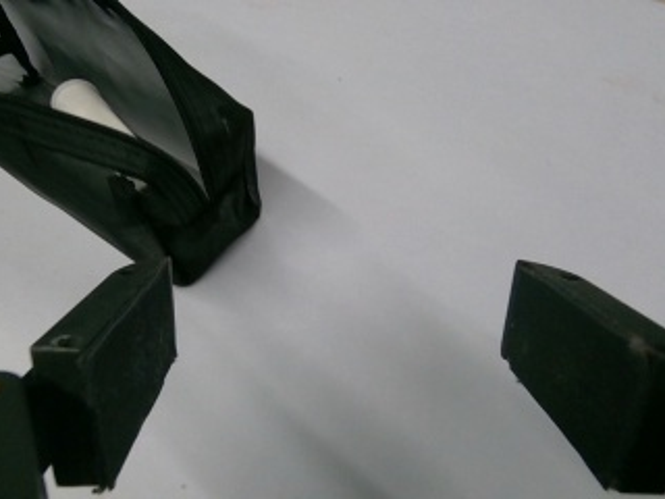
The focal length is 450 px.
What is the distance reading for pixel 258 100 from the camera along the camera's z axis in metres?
0.26

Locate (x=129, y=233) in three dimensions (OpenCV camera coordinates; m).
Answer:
(-0.075, -0.006, 0.162)

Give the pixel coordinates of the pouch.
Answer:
(92,115)

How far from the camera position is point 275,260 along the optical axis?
20.0cm

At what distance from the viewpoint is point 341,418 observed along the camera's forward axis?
0.17 m

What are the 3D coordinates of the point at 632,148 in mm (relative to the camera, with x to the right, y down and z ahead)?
(147, -50, 234)

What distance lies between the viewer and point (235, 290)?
0.19m

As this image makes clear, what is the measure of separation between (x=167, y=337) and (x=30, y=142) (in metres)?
0.10

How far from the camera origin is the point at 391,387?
0.560ft

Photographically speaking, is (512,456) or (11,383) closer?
(11,383)

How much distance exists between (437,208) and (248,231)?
8.9 cm

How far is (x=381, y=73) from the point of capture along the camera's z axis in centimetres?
26.9

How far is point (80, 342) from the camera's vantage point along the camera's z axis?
62mm

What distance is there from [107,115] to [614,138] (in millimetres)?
266

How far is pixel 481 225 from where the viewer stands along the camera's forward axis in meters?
0.21

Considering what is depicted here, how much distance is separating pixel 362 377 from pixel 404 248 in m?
0.06

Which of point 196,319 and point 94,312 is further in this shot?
point 196,319

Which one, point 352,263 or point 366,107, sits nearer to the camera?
point 352,263
